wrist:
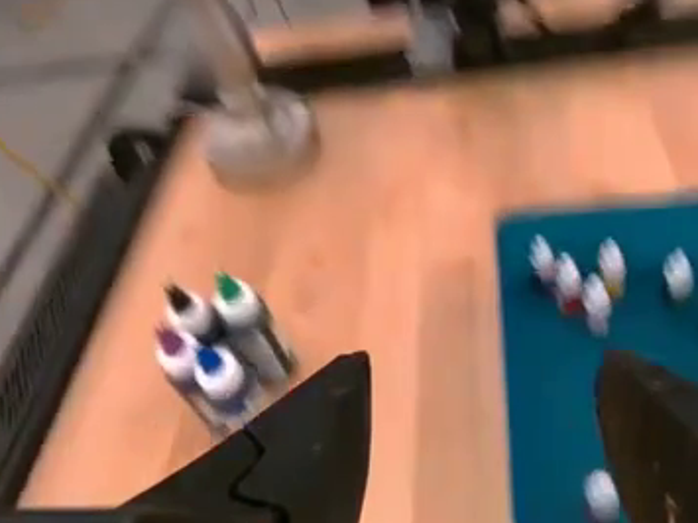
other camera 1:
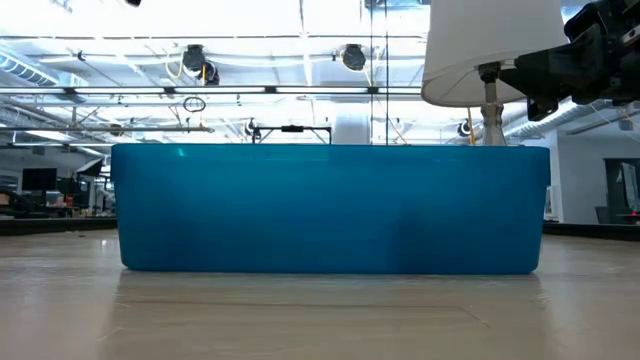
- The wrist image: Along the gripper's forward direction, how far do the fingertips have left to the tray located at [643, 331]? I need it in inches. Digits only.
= 13.1
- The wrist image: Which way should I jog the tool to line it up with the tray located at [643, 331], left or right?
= right
